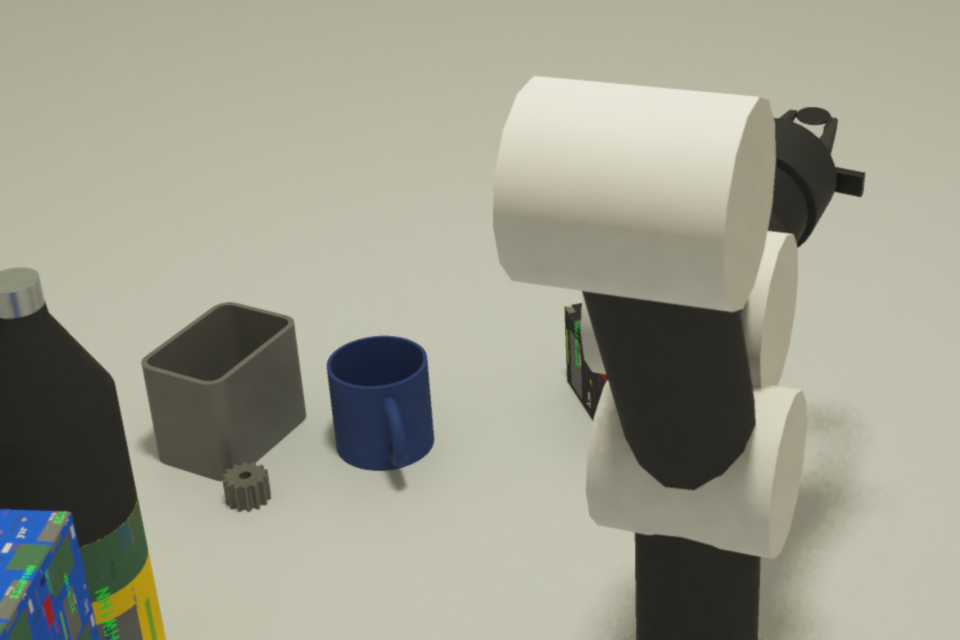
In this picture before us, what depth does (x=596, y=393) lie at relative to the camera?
129.0cm

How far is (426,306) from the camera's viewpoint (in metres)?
1.50

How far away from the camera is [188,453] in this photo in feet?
4.19

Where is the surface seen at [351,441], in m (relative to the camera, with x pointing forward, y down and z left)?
(1.268, 0.094, 0.099)

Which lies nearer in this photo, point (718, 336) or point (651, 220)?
point (651, 220)

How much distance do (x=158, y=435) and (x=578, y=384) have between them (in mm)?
337

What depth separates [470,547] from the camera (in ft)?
3.89

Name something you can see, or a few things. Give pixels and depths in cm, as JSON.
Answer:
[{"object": "bin", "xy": [231, 403], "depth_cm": 124.8}, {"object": "gear", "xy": [246, 487], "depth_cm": 122.7}]

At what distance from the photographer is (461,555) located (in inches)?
46.34

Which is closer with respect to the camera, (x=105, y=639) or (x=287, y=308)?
(x=105, y=639)

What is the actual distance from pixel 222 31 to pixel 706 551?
1.43m

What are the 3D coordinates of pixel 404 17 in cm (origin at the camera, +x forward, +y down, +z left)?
(217.1, -39.9, 10.0)

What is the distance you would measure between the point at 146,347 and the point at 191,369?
15.6 cm

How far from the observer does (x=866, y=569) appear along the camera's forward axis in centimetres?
113.8

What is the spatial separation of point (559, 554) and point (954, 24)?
3.750 feet

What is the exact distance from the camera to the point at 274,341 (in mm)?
1281

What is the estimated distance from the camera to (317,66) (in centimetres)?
203.4

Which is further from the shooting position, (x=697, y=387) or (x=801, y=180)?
(x=801, y=180)
